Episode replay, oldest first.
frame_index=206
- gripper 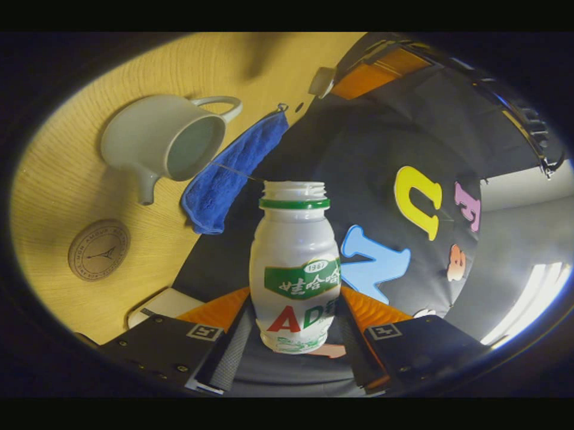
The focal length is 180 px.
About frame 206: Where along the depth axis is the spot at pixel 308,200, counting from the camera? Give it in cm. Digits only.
9.4
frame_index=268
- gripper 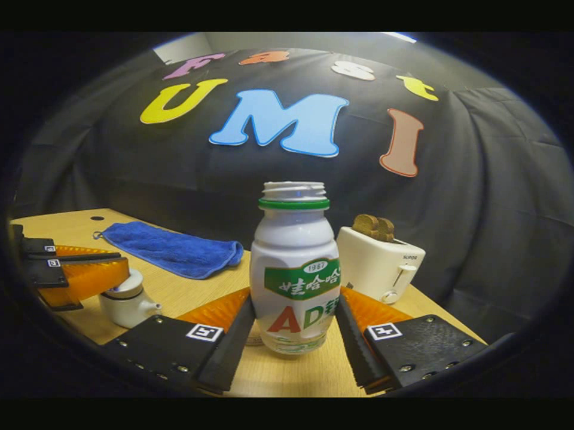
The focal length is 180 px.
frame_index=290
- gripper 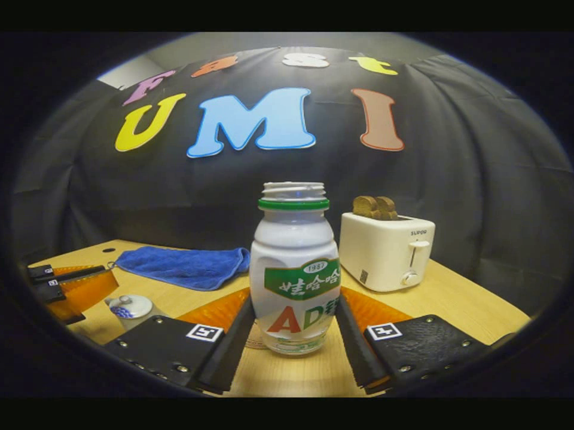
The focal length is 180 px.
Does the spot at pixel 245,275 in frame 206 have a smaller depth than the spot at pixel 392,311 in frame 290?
No.
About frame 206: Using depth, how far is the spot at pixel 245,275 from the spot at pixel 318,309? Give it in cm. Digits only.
38.6
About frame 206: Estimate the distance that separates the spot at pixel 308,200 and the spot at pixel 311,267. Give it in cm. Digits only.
4.1
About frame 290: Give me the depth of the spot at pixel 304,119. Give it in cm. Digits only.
43.0
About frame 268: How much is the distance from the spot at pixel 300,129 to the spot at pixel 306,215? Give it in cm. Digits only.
44.9
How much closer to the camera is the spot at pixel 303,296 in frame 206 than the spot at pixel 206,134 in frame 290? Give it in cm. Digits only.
35.9
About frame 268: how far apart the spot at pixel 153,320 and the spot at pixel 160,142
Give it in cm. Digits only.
65.4
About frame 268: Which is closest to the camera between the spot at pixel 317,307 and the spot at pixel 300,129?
spot at pixel 317,307
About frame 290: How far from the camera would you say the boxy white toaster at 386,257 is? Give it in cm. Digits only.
24.3
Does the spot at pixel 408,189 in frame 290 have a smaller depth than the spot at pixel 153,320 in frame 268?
No.
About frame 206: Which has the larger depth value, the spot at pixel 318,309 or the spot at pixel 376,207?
spot at pixel 376,207
